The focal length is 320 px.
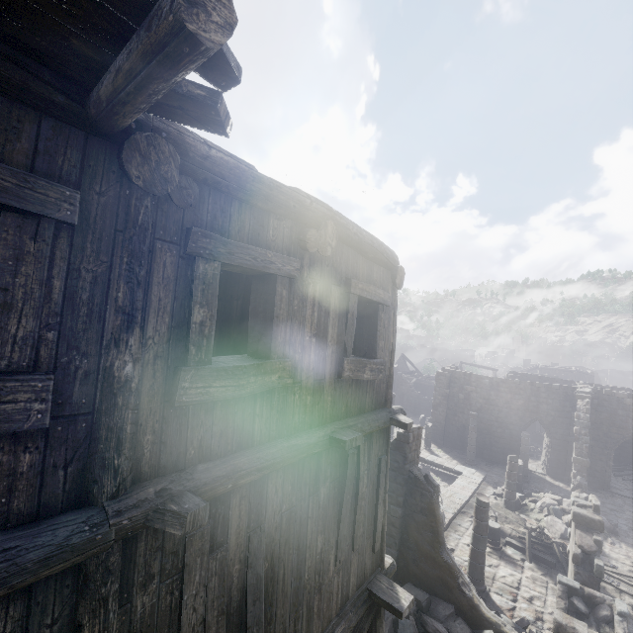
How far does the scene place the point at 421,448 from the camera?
88.7ft

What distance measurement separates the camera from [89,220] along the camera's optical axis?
82.9 inches

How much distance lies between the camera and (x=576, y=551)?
9.53 metres

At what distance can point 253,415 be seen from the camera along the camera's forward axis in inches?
126

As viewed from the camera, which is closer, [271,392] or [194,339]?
[194,339]

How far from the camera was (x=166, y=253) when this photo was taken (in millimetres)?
2504

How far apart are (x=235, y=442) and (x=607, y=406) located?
29.2 metres

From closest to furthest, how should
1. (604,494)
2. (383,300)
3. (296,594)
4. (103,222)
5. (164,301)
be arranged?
(103,222) → (164,301) → (296,594) → (383,300) → (604,494)

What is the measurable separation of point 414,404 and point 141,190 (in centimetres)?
4249

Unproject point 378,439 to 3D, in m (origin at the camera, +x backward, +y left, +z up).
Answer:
(-5.38, -1.05, -2.09)

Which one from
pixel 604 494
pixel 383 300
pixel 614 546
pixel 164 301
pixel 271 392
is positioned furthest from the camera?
pixel 604 494

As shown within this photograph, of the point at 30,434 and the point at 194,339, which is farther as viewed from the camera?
the point at 194,339

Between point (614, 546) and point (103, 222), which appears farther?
point (614, 546)

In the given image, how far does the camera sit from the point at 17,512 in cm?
184

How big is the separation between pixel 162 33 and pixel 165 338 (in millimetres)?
1893

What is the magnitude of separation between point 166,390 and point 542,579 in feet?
58.0

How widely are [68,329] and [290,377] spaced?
84.7 inches

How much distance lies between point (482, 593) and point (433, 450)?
620 inches

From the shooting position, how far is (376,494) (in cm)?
541

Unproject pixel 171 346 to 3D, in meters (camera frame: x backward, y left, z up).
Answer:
(-2.54, 1.16, -0.24)

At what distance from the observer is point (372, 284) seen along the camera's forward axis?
513 cm

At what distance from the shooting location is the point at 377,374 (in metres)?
5.14

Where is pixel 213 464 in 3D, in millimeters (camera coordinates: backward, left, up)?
(-2787, 910, -1302)
